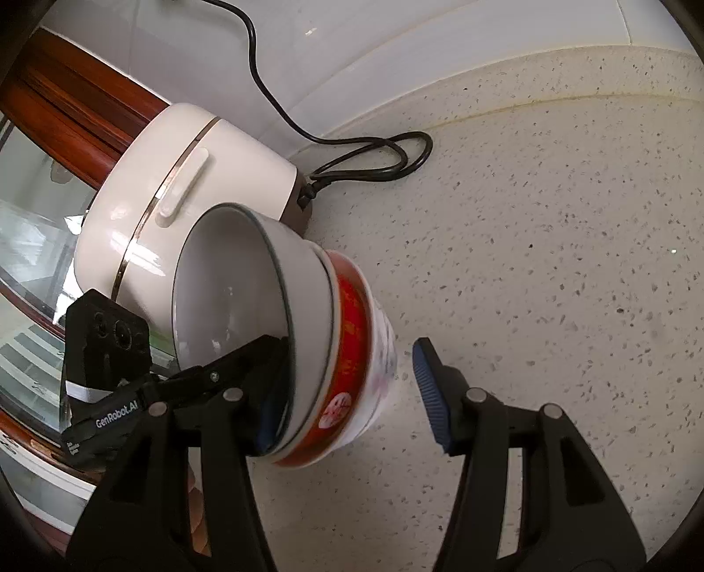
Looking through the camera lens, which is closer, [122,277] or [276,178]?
[122,277]

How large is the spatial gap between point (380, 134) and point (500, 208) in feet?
0.516

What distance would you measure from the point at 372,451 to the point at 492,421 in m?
0.085

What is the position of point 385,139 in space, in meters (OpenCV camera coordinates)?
(0.030, -0.133, 0.232)

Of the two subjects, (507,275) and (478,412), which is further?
(507,275)

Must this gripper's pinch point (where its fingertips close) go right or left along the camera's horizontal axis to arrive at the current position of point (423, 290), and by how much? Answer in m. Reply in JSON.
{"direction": "right", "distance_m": 0.038}

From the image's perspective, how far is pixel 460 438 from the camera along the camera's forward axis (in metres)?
0.063

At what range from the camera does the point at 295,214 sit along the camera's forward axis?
0.873 feet

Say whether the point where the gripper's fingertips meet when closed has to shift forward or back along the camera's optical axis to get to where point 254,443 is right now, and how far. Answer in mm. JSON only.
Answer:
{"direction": "back", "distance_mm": 60}

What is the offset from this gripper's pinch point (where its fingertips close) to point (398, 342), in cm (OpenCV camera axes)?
(2.4, -0.2, 1.7)

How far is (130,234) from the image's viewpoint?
161mm

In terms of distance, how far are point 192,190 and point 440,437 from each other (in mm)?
234

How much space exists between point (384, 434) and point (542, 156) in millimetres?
184

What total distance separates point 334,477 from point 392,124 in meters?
0.283

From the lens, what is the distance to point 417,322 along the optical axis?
5.63 inches

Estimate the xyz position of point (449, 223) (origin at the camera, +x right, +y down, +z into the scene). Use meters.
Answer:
(0.058, -0.034, 0.155)

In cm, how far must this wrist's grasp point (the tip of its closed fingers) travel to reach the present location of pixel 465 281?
6.7

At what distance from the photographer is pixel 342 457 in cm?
13.4

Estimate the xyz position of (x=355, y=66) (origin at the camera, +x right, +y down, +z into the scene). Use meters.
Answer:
(0.002, -0.186, 0.183)

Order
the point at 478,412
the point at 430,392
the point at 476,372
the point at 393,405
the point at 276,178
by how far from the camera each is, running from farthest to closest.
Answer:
1. the point at 276,178
2. the point at 393,405
3. the point at 476,372
4. the point at 430,392
5. the point at 478,412

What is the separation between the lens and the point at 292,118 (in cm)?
26.9

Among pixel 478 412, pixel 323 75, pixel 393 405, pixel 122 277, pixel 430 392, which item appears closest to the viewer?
pixel 478 412

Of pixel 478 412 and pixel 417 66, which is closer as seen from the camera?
pixel 478 412

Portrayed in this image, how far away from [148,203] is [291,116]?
0.187m

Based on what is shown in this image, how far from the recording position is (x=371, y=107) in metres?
0.223

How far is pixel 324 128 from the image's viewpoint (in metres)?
0.271

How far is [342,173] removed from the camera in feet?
0.801
